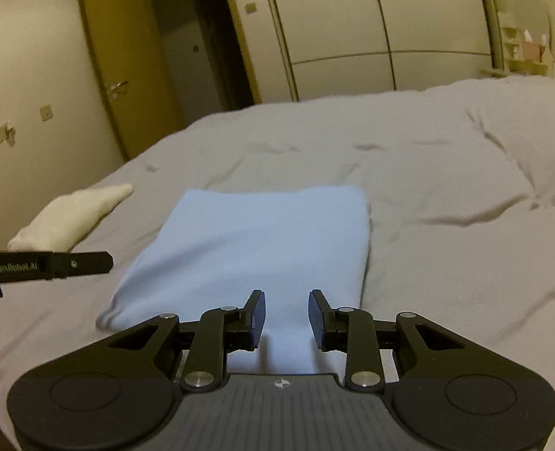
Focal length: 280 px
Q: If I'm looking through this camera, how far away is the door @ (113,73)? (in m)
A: 1.446
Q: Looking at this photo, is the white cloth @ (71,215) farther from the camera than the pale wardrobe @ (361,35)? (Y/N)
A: N
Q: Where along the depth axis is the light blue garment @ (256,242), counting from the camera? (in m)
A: 0.249
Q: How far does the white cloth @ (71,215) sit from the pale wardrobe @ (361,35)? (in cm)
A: 202.7
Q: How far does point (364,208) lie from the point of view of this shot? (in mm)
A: 306
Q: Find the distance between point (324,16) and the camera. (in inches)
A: 62.1
